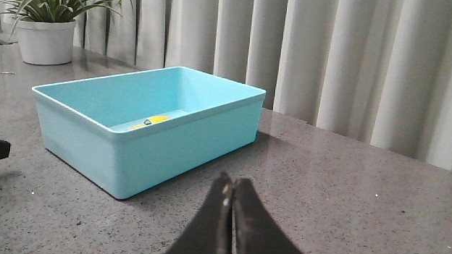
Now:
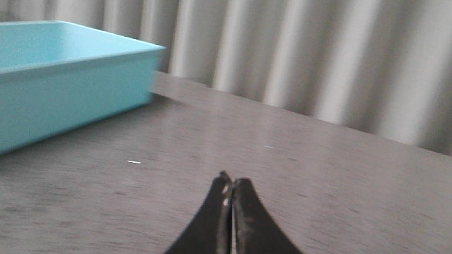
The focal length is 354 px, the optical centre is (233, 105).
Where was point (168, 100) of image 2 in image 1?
[272, 139]
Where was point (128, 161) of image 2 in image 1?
hidden
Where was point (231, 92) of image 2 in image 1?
[332, 131]
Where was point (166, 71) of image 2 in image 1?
[270, 107]
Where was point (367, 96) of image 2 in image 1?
out of view
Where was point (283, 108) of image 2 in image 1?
[388, 149]
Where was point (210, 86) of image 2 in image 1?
[312, 124]
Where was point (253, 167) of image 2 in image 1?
[360, 217]
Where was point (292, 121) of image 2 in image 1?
[398, 165]
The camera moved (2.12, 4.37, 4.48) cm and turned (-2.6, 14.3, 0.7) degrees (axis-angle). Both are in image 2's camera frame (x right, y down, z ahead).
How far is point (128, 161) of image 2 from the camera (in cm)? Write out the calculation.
In image 1: hidden, so can't triangulate
Depth ≈ 43.0 cm
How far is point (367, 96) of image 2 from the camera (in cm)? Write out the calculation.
In image 1: out of view, so can't triangulate
Depth ≈ 66.5 cm
